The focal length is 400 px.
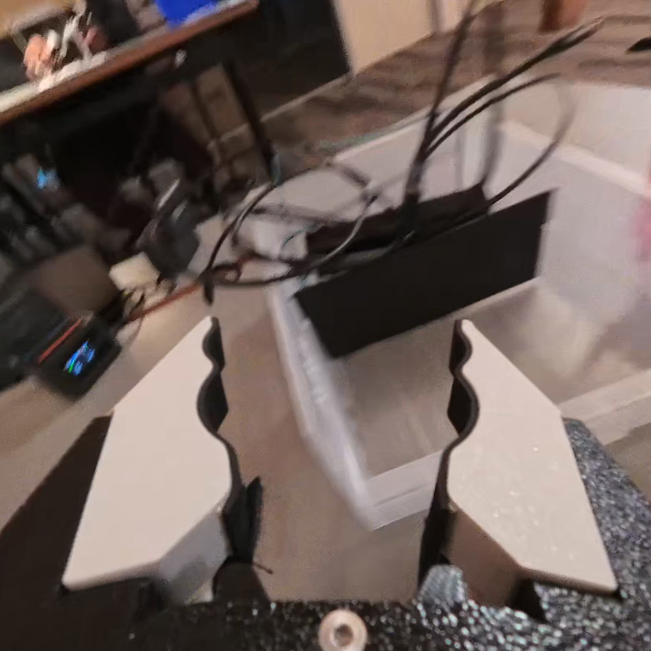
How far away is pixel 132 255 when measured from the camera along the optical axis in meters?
2.34

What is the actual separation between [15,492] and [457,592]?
1.362ft

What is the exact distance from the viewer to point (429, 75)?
10.446 feet

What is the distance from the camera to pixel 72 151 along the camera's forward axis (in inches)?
66.97

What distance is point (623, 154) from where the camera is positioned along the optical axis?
0.42m

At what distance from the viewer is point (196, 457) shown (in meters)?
0.08

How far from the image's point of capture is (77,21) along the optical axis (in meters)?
1.63

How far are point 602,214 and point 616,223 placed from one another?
0.037 ft

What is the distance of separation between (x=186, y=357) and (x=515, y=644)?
9.3cm

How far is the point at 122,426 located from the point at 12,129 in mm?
1751

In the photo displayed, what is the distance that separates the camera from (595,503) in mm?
66

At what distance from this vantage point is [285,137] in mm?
3203

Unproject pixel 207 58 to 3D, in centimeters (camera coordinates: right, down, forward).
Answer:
(-40.6, -90.8, 149.1)

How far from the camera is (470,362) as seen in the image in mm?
105

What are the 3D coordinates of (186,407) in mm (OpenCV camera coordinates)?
(-32, 19, 91)

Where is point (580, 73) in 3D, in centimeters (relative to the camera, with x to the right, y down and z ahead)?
(145.4, -140.5, 236.5)
